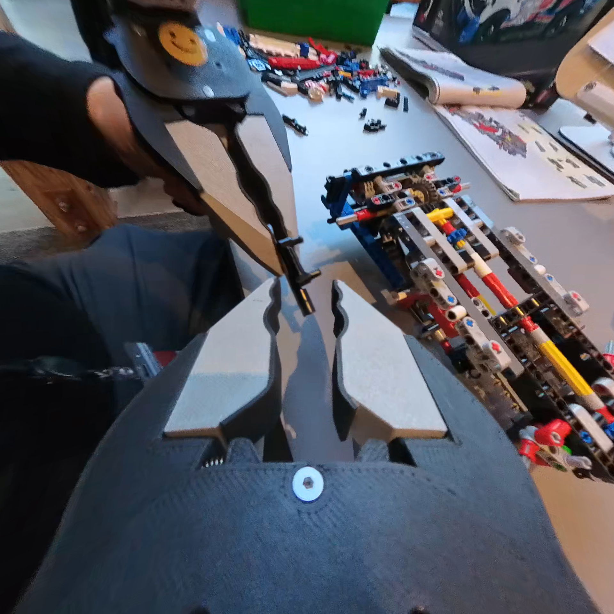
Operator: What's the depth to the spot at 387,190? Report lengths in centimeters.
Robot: 18.7 cm
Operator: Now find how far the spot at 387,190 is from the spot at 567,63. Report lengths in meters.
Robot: 0.504 m
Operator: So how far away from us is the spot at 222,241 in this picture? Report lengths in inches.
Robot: 11.5 in
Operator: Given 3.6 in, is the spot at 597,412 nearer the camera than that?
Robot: no
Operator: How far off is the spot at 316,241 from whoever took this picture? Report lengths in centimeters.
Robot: 24.5 cm
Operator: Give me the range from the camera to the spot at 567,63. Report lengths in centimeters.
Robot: 40.2 cm
